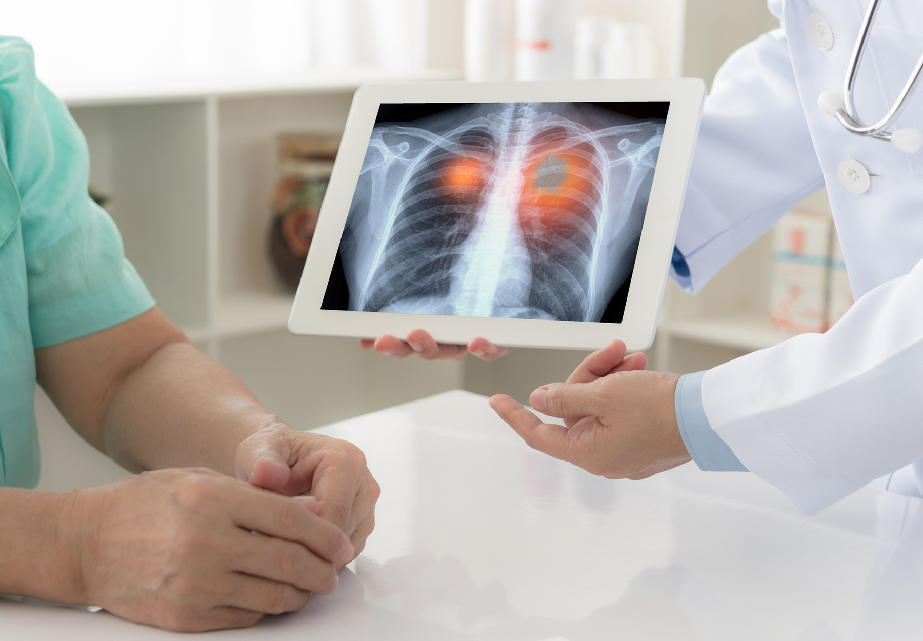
- How far does the camera sit from the tablet at (502, 212), in cm?
= 97.7
- What's the camera-distance offset of pixel (544, 333) beyond pixel (122, 512), in cm?
= 12.9
- Estimate depth: pixel (200, 454). Give it in cm.
= 96.1
- Estimate, in the real 3D scene, the distance from pixel (200, 454) to the tablet at (502, 212). Give it in cm.
= 25.5
- is pixel (373, 227) further away than 200 cm from cam
= No.
- Calculate the distance from pixel (122, 512) to pixel (373, 227). Give it in cm.
= 29.1
